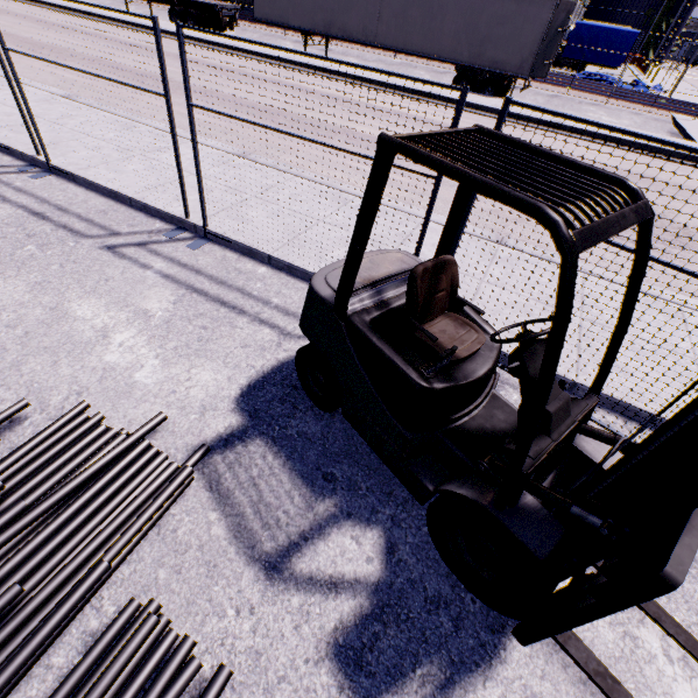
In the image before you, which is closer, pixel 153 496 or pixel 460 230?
pixel 153 496

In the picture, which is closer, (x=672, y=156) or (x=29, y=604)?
(x=29, y=604)

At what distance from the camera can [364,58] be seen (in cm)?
2321

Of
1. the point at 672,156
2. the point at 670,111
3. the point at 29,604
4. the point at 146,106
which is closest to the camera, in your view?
the point at 29,604

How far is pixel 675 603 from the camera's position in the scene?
259 centimetres

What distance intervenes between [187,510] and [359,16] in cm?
2315

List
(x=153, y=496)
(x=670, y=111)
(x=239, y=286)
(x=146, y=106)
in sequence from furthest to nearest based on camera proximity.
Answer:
(x=670, y=111) → (x=146, y=106) → (x=239, y=286) → (x=153, y=496)

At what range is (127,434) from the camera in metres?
2.83

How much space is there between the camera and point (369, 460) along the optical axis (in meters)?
3.01

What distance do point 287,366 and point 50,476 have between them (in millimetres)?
1924

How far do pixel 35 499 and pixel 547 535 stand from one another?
3058 mm

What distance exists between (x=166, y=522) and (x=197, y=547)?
280 mm

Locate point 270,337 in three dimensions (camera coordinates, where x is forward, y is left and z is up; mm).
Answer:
(3861, 816, 124)

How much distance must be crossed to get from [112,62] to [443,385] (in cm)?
1719

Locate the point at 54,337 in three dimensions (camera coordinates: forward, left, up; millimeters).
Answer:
(3457, 2784, 112)

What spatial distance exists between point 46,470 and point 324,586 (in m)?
2.00

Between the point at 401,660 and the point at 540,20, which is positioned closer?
the point at 401,660

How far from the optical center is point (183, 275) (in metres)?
4.40

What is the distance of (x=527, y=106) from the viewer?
2.67m

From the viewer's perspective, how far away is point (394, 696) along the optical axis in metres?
2.04

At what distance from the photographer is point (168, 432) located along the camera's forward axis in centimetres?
293

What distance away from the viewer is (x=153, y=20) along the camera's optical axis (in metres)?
3.63

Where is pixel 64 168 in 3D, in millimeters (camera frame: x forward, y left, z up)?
(5703, 4469, 2839)
